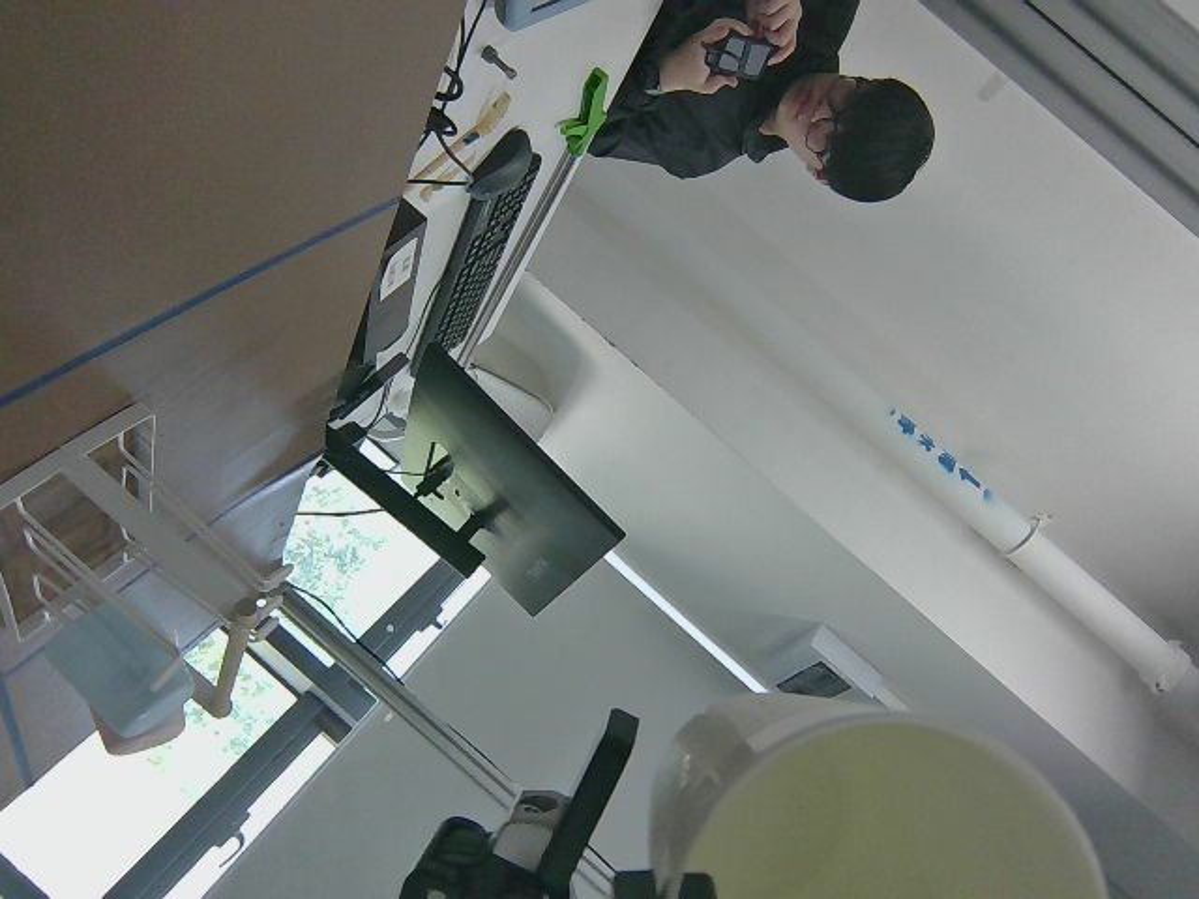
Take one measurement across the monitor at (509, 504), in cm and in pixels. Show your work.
Actual size ≈ 31.3 cm
Opposite edges: (410, 404), (580, 576)
Size in pixels = √((580 − 410)² + (576 − 404)²) = 242 px
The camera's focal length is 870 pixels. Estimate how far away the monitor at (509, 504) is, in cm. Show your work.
Distance = focal length × actual size / size in pixels = 870 × 31.3 / 242 = 112.5 cm
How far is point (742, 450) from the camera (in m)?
2.379
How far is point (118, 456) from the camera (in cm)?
64.2
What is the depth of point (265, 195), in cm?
57.3
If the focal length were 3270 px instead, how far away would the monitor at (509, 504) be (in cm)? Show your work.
Distance = focal length × actual size / size in pixels = 3270 × 31.3 / 242 = 422.9 cm
